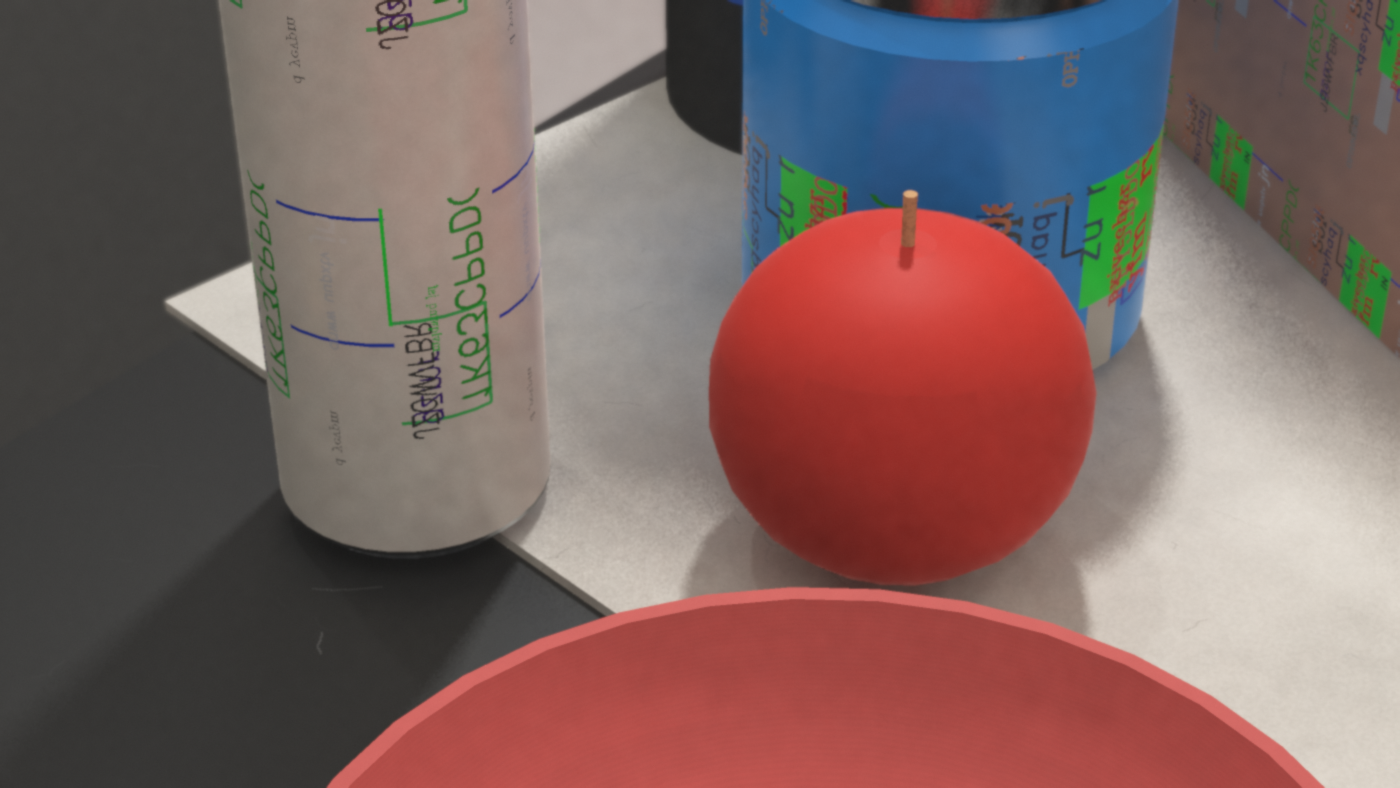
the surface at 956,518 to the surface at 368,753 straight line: 11.5 cm
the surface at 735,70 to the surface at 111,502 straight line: 18.6 cm
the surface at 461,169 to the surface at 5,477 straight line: 13.5 cm
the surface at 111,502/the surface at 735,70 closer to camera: The surface at 111,502
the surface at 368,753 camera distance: 37.7 cm
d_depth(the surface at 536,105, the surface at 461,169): 192.3 cm
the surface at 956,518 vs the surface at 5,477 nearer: The surface at 956,518
